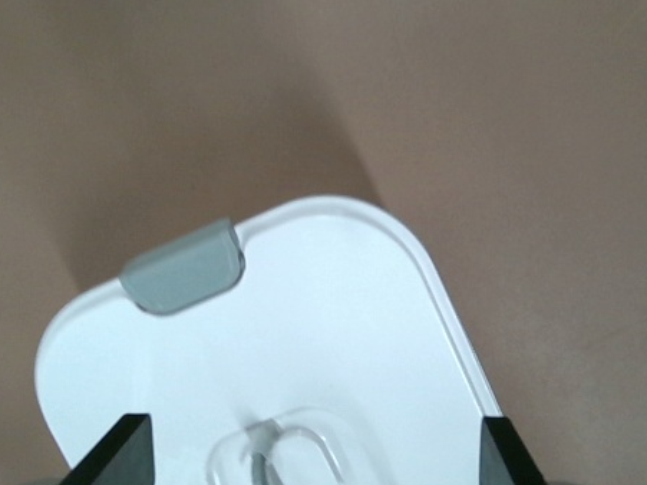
If a sideways scanning beam hits the grey clip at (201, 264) after the lid, is it travelling toward the left or right?
(A) right
(B) left

(B) left

Which should a helper touch first if told to work through the objects from right to left in this photo, the grey clip or the lid?
(A) the grey clip
(B) the lid

(B) the lid

